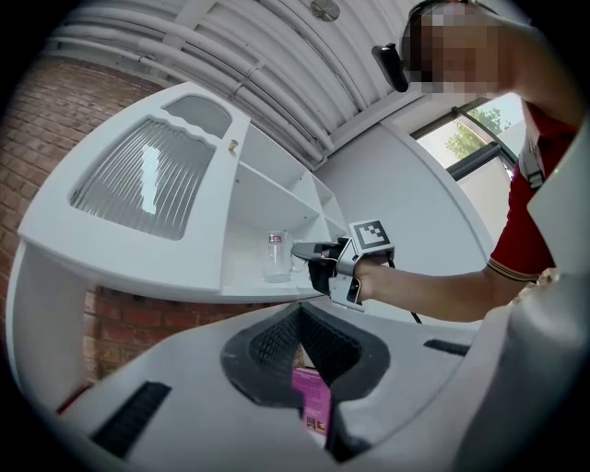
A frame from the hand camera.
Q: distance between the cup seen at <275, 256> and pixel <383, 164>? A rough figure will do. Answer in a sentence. The estimated distance from pixel <383, 164> to the cup seen at <275, 256> is 134 cm.
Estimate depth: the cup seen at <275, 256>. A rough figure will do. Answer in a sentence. From the viewpoint of this photo, the cup seen at <275, 256> is 28 cm away.
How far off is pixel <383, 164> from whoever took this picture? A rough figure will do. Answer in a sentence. The image puts pixel <383, 164> at a depth of 107 cm.
